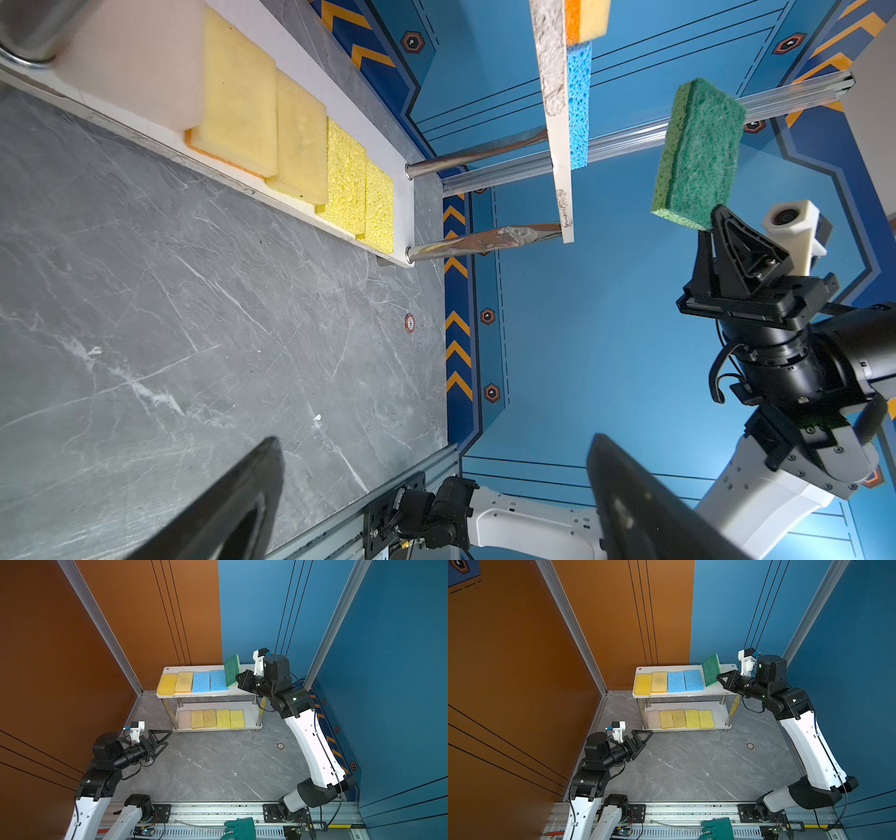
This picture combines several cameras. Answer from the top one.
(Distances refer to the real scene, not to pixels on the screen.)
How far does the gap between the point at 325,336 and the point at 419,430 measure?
0.348 meters

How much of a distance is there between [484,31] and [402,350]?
0.598 metres

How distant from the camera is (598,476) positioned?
91mm

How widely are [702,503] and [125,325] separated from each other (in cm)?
63.2

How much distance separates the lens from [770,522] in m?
0.327

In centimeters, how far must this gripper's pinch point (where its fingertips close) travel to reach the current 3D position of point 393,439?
55.7

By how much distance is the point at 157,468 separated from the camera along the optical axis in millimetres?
266

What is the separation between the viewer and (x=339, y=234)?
420 millimetres

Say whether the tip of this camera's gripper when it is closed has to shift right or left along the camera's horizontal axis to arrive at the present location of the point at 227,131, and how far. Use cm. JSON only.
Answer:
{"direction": "left", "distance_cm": 17.5}

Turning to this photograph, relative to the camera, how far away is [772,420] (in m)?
0.332

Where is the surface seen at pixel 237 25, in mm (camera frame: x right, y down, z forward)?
(-191, -224, 301)

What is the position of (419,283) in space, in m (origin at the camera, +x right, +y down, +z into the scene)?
(-0.043, 0.022, 0.754)

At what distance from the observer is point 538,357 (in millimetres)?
830

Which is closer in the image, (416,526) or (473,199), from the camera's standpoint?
(416,526)

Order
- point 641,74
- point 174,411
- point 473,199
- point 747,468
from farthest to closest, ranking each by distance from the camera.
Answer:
point 473,199, point 641,74, point 747,468, point 174,411

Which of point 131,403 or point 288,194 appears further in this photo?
point 288,194

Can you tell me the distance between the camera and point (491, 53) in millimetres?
629

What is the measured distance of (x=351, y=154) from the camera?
1.405 ft

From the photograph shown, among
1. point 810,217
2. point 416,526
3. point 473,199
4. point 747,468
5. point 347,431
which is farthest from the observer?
point 473,199

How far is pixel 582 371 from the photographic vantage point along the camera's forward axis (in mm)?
781

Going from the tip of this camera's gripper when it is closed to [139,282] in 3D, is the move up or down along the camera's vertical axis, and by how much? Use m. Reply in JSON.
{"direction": "up", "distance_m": 0.044}

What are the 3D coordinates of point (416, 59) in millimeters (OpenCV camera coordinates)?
(-42, -411, 642)

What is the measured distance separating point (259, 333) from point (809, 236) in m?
0.580

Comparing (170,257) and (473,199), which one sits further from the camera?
(473,199)

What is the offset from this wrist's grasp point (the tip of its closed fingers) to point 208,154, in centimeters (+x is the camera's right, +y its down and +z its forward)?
(-19.1, -14.5, 17.1)

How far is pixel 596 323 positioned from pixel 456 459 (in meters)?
0.490

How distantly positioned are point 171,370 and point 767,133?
3.840 ft
